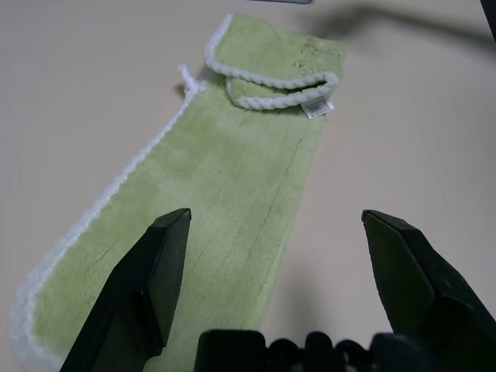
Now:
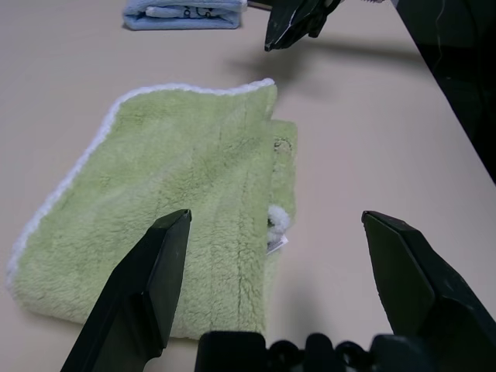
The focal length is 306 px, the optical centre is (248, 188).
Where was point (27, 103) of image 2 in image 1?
[118, 49]
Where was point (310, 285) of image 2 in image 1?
[347, 235]
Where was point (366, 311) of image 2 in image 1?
hidden
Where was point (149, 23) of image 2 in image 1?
out of view
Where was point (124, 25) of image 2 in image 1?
out of view
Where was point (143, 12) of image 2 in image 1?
out of view
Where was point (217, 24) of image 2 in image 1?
out of view
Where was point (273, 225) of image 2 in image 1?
moved
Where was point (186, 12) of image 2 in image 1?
out of view
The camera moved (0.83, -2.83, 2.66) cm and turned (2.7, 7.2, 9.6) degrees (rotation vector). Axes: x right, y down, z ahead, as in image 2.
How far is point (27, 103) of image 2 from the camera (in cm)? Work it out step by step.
Match in image 1: (118, 49)
Lens distortion: small
Corrected for the turn = (118, 49) rotated by (-2.7, -7.2, -9.6) degrees = (51, 85)
Shift in x = 51 - 27 = 24 px
Pixels from centre = 51 - 248 = -197 px
Depth = (focal length * move right - pixels from centre * move ahead) / shift = (306 * 0.83 - (-197) * 2.66) / 24 = (253.98 - (-524.02)) / 24 = 778 / 24 = 32.4 cm
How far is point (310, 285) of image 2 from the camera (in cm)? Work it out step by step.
Match in image 1: (347, 235)
Lens distortion: small
Corrected for the turn = (347, 235) rotated by (-2.7, -7.2, -9.6) degrees = (314, 234)
Shift in y = 234 - 285 = -51 px
Pixels from centre = 234 - 188 = 46 px
Depth = (focal length * move down - pixels from centre * move ahead) / shift = (306 * (-2.83) - 46 * 2.66) / (-51) = (-865.98 - 122.36) / (-51) = -988.34 / (-51) = 19.4 cm
